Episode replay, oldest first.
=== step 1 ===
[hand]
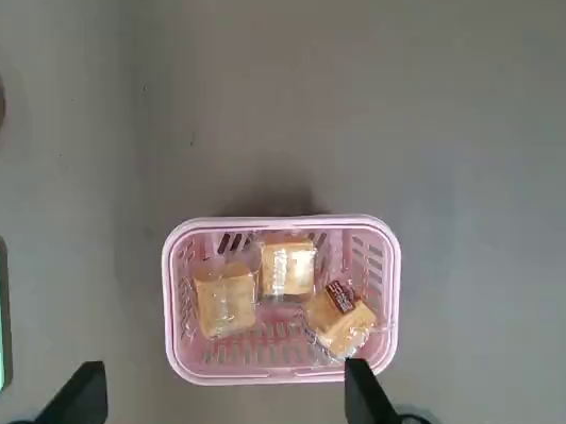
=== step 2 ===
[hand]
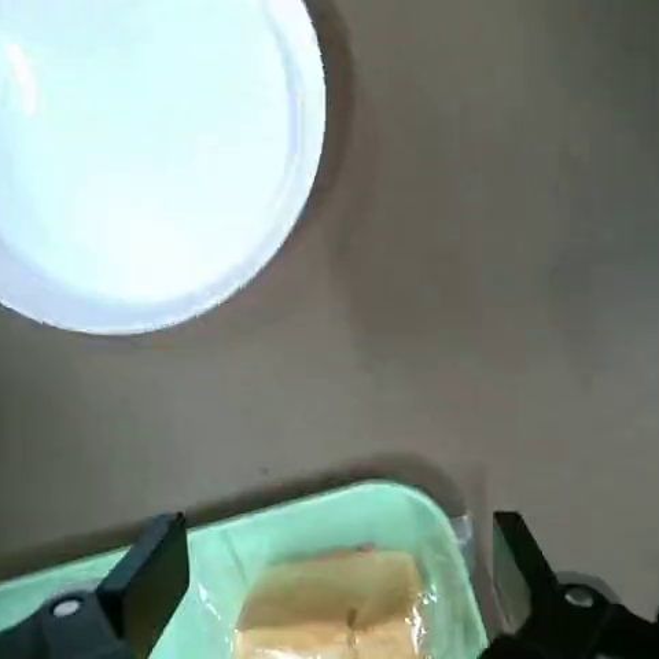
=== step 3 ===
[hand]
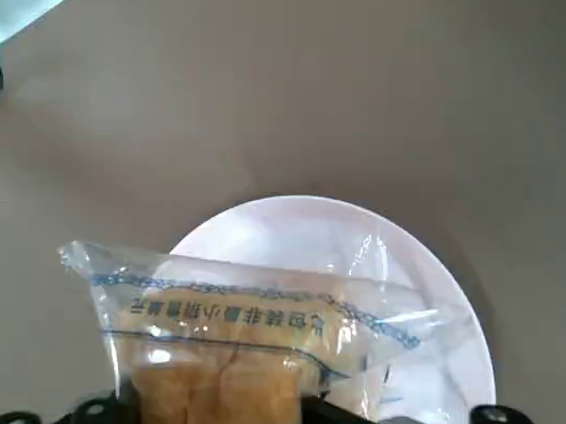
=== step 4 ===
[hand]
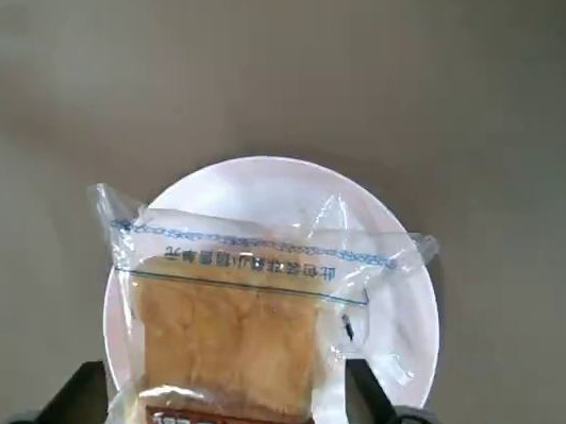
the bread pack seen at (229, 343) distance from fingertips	0.02 meters
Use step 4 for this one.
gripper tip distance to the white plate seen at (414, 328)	0.11 meters
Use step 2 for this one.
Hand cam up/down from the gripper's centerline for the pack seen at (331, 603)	down
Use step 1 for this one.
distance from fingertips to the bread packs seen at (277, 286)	0.38 meters
